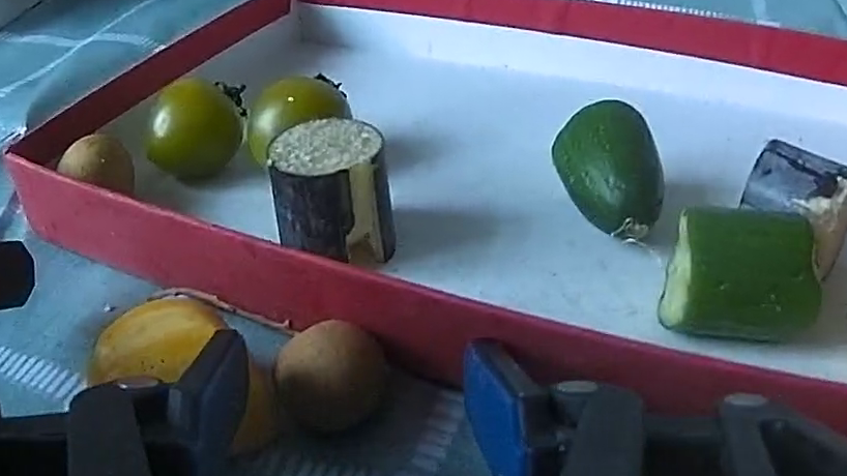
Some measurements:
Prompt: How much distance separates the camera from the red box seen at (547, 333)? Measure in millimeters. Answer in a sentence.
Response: Relative to the camera, the red box seen at (547, 333) sits at a depth of 152mm.

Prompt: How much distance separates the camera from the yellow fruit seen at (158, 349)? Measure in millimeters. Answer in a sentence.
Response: Relative to the camera, the yellow fruit seen at (158, 349) sits at a depth of 170mm.

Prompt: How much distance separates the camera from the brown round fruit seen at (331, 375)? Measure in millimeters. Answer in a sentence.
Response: Relative to the camera, the brown round fruit seen at (331, 375) sits at a depth of 166mm.

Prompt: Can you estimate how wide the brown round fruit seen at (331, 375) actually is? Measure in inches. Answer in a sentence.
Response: The brown round fruit seen at (331, 375) has a width of 1.0in.

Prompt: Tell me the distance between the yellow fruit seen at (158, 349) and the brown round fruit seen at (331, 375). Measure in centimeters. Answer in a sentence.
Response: A straight line from the yellow fruit seen at (158, 349) to the brown round fruit seen at (331, 375) would be 4.0cm long.

